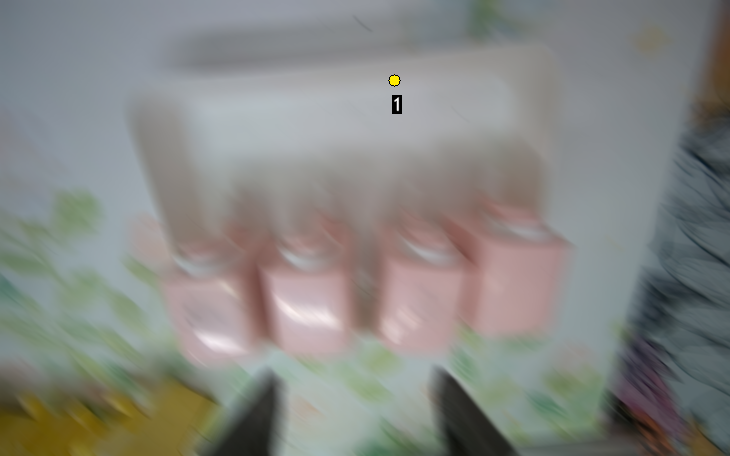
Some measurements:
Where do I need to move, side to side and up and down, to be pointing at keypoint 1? Right: 2.4 centimeters and up: 10.1 centimeters.
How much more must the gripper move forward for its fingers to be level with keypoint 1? ~15.2 centimeters.
